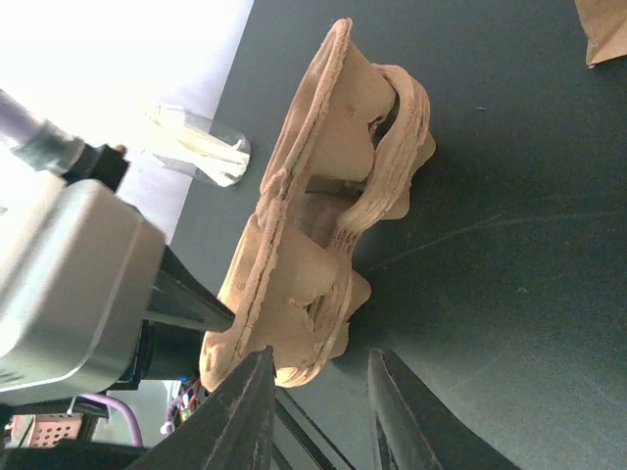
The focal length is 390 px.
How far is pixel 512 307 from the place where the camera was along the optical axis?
0.644 feet

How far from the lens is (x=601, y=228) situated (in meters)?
0.17

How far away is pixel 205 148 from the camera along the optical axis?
0.45 meters

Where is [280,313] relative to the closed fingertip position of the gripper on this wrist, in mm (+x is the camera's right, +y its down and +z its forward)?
(-17, 4, 88)

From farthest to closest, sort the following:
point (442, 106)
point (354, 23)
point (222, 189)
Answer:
point (222, 189) → point (354, 23) → point (442, 106)

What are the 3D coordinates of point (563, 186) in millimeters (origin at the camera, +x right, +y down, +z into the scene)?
(128, -25, 191)

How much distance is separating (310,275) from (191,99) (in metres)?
0.56

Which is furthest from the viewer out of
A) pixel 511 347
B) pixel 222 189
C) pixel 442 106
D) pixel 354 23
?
pixel 222 189

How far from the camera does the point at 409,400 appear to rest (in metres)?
0.07

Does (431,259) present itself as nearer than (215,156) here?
Yes

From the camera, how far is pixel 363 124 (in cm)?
21.9

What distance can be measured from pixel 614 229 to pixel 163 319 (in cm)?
21.5

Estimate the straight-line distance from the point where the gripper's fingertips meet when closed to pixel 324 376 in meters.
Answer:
0.21

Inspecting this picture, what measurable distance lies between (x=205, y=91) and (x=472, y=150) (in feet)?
1.79

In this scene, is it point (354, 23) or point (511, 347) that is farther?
point (354, 23)

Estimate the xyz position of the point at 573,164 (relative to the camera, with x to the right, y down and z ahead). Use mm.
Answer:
(132, -36, 190)

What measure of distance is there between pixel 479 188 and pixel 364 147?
0.243 feet

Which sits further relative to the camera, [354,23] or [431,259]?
[354,23]

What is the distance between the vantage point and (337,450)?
26.0 centimetres

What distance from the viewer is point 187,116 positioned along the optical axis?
0.43 m

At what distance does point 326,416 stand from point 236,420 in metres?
0.23

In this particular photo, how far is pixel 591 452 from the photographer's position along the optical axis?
0.16m

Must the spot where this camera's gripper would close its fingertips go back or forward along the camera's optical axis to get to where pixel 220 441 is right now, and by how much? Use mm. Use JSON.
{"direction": "back", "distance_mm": 37}

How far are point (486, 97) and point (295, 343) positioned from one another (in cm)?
19.0

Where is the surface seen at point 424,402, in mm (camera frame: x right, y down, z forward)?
(20, 29, 66)

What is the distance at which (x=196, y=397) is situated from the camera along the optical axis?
41.2 cm

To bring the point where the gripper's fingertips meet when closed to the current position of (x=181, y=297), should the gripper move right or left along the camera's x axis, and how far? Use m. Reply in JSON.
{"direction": "left", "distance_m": 0.062}
